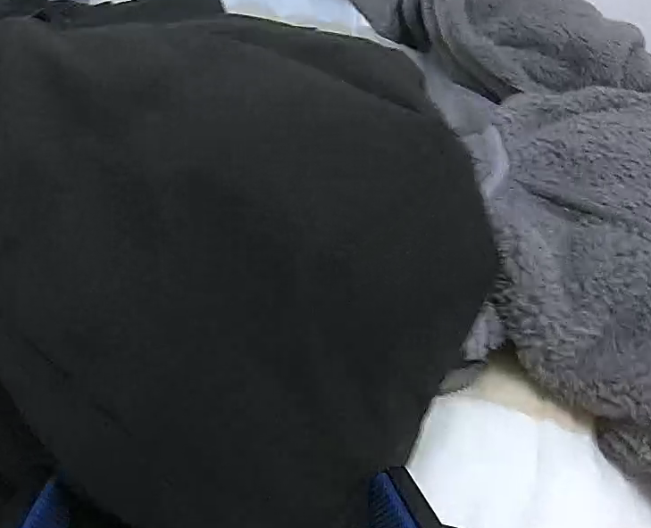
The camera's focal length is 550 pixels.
Tell me how far into the scene the jacket at [57, 235] sits, measured from the camera. -> 9.4 centimeters
Tell me how far into the scene the grey fleece garment at [645, 218] sits, measured from the camera. -> 21.7 centimeters
Tell me how far into the scene point [565, 245] sits, measured from the camera. -> 22.1 centimeters
Tell me how far into the scene point [203, 415] sits, measured from the camera. -> 9.4 centimeters
Tell me how far into the scene point [388, 173] sits, measured from the camera. -> 12.2 centimeters
Tell me how far into the scene point [69, 461] sits, measured from the camera. -> 8.6 centimeters
Find the distance between point [211, 169] and the camera. -> 10.8 centimeters
How far back from the lens is point [251, 109]? -> 11.8 centimeters
